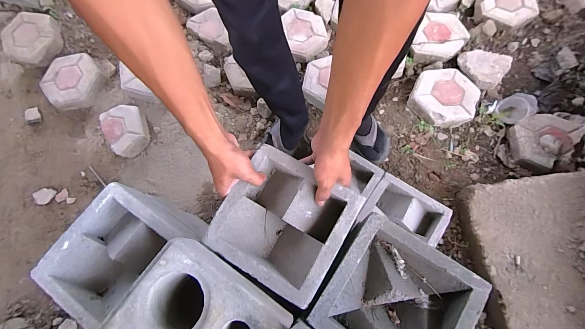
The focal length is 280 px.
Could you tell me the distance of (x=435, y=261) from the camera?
43.9 cm

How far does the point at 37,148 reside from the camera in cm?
100.0

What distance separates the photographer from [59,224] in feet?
2.960

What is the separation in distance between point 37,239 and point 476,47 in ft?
5.328

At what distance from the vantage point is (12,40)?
3.495 ft

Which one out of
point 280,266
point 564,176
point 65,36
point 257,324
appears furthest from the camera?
point 65,36

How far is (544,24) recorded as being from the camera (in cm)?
103.3

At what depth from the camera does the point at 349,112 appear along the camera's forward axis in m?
0.365

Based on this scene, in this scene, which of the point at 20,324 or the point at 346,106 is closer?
the point at 346,106

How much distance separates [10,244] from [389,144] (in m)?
1.228

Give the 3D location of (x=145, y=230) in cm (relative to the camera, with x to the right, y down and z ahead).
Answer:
(-26.1, 11.7, 50.4)

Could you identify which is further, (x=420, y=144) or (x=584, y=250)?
(x=420, y=144)

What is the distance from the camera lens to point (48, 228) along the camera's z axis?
898mm

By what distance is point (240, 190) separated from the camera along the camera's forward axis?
18.93 inches

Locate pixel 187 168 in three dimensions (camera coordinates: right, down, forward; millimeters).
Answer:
(-347, 12, 940)

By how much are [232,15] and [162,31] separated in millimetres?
189

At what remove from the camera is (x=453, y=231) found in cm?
81.5

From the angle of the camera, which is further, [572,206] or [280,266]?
[572,206]

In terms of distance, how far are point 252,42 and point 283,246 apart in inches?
14.40

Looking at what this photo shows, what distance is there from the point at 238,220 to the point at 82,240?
28.0 cm

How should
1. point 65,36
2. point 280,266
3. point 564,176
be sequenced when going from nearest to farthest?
point 280,266, point 564,176, point 65,36

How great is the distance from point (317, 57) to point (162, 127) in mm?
614

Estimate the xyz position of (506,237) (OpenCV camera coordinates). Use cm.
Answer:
(54.6, 18.7, 72.6)
